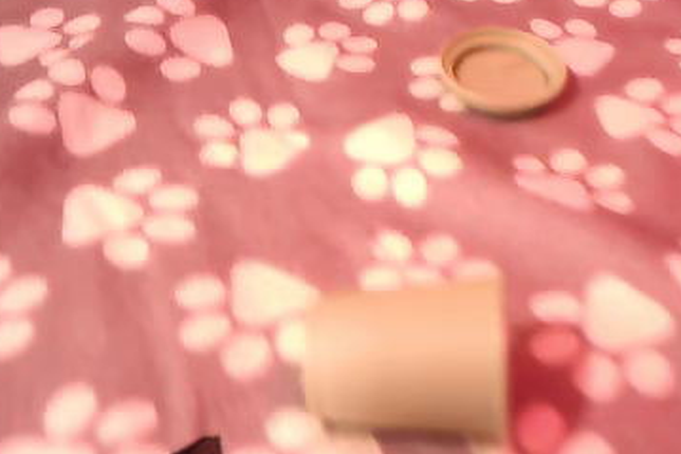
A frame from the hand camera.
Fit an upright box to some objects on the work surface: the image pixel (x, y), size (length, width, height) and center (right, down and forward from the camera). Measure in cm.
- beige cup: [433, 358]; [3.7, 2.0, 3.1]; [1.3, 2.7, 15.9] cm

